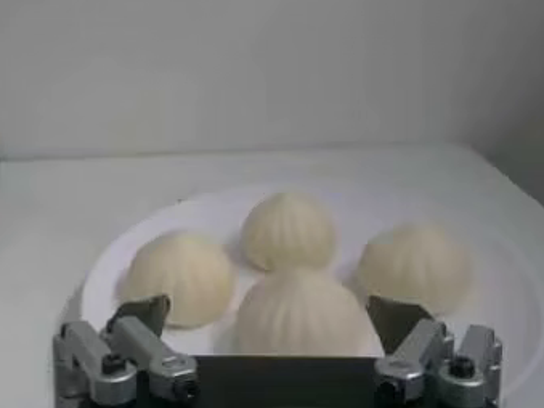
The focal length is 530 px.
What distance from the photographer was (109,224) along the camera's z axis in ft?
1.69

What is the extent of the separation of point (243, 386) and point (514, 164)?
686 millimetres

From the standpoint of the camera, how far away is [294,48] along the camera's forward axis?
644 millimetres

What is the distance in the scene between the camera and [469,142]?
2.359 ft

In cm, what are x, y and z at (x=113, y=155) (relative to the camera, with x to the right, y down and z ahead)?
(-21.0, -6.4, 68.9)

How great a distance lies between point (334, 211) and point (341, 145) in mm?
220

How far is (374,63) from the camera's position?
660 mm

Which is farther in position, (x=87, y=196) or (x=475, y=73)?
(x=475, y=73)

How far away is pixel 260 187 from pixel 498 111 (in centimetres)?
36.5

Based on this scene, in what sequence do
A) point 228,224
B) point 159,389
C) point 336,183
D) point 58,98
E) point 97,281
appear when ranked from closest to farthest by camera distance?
point 159,389
point 97,281
point 228,224
point 336,183
point 58,98

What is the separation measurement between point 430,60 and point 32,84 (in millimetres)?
495

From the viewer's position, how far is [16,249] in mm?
469

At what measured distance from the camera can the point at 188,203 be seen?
486 millimetres

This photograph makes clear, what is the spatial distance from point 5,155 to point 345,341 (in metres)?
0.56

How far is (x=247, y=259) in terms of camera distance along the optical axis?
43.9 centimetres

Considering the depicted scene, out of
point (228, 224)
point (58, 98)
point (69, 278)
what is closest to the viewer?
point (69, 278)

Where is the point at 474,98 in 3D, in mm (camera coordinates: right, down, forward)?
(258, -135, 692)

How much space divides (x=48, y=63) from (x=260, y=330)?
47.8 centimetres

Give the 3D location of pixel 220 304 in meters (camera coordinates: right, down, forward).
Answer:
(-0.036, 0.068, 0.363)

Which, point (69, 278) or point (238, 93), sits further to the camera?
point (238, 93)

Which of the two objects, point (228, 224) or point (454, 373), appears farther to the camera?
point (228, 224)

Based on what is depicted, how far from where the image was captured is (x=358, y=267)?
0.40m

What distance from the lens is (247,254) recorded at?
43.0cm
